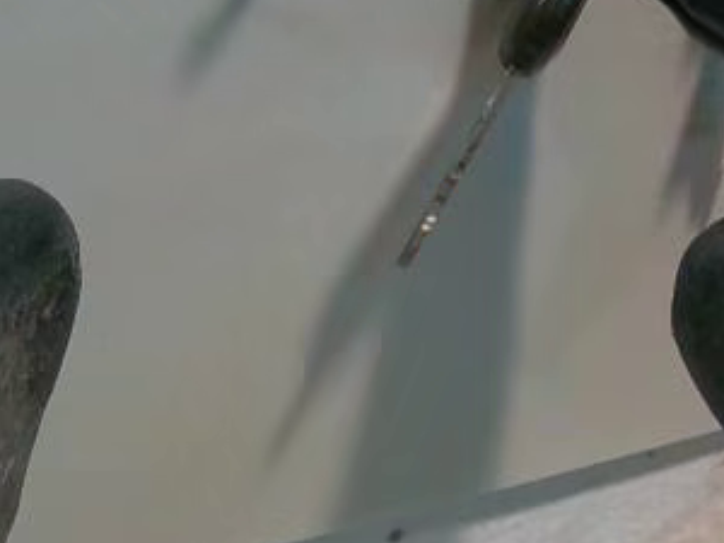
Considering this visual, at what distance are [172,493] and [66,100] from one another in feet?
0.29

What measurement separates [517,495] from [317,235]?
0.10 metres

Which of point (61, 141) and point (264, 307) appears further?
point (264, 307)

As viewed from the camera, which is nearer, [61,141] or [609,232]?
[61,141]

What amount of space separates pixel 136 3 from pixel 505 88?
0.279 feet

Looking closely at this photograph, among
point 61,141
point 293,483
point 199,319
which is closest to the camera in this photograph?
point 61,141

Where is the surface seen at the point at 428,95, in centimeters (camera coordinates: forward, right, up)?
(20.7, 1.4, 3.8)

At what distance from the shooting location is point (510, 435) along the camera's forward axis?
0.844 ft

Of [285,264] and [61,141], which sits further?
[285,264]

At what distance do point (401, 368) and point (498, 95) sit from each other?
0.217 ft

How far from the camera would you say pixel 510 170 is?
8.82 inches

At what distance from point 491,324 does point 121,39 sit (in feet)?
0.37

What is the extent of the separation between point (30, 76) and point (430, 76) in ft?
0.27

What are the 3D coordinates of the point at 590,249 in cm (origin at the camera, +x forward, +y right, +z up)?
(24.5, 5.6, 0.6)

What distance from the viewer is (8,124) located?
0.17m

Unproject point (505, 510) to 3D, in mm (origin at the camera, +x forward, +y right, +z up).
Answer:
(270, 38, -62)

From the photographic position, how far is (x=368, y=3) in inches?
7.56

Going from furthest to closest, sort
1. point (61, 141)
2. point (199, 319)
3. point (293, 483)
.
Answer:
point (293, 483) > point (199, 319) > point (61, 141)

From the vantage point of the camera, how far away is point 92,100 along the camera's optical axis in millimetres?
174

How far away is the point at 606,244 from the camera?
0.25 metres

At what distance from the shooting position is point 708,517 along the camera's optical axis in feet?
1.03

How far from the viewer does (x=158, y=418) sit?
0.20m

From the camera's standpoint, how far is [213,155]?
18.9cm
